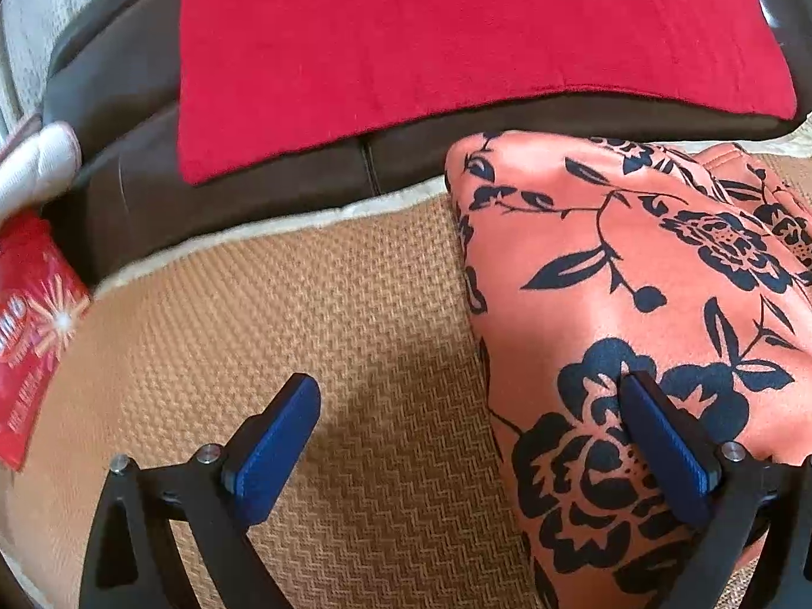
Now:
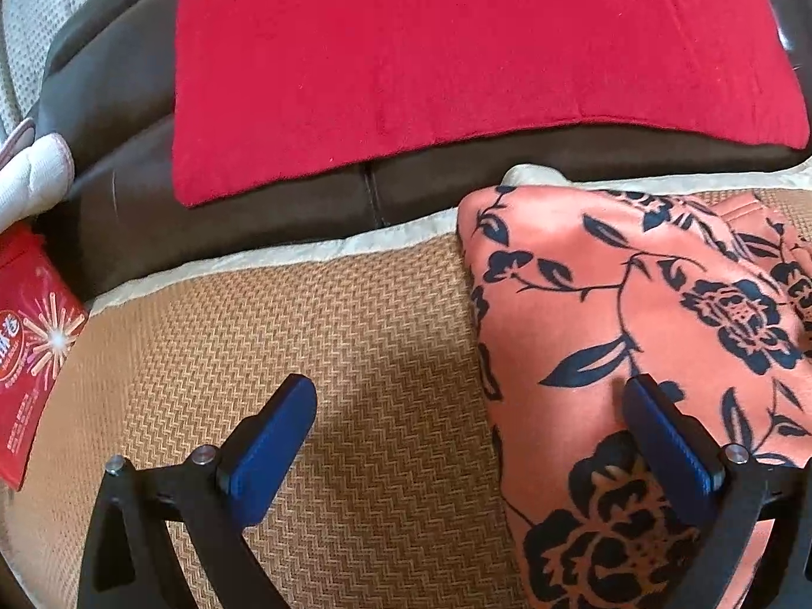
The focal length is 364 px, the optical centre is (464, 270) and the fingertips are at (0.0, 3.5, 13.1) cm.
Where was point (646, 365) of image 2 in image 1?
[626, 271]
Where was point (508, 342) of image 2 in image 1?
[491, 258]
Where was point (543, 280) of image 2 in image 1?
[526, 205]
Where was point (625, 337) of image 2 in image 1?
[604, 246]
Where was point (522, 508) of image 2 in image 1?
[510, 417]
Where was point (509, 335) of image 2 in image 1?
[493, 251]
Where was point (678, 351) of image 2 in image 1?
[658, 262]
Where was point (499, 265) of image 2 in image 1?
[484, 196]
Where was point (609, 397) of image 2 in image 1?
[591, 297]
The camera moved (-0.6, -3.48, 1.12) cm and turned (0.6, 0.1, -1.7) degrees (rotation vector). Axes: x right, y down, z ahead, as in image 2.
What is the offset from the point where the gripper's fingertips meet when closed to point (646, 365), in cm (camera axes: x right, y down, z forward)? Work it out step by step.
Same point in image 1: (626, 271)
Lens distortion: too large to triangulate
Estimated depth ≈ 13.1 cm
Right of the camera ≈ 7.4 cm
Down from the camera ≈ 3.8 cm
Offset = (right, down, depth) - fingertips = (7.4, 3.8, 13.1) - (0.0, 3.5, 13.1) = (7.4, 0.3, 0.0) cm
Would the fingertips close on that exact spot? no
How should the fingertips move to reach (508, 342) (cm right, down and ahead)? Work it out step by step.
Same point in image 1: (491, 258)
Lens distortion: small
Corrected for the turn = (491, 258) rotated by (-0.6, -0.1, 1.7) degrees = (491, 263)
Disparity in y = 263 - 342 = -79 px
Pixels from centre = 263 - 270 = -7 px
Depth = (focal length * move down - pixels from centre * move ahead) / disparity = (364 * (-3.48) - (-7) * 1.12) / (-79) = (-1266.72 - (-7.84)) / (-79) = -1258.88 / (-79) = 15.9 cm
Right of the camera = (x - centre x) * depth / focal length = (508 - 464) * 15.9 / 364 = 1.9 cm
Down from the camera = (y - centre y) * depth / focal length = (342 - 270) * 15.9 / 364 = 3.1 cm
Offset = (right, down, depth) - fingertips = (1.9, 3.1, 15.9) - (0.0, 3.5, 13.1) = (1.9, -0.4, 2.8) cm
Would the fingertips close on that exact spot? no
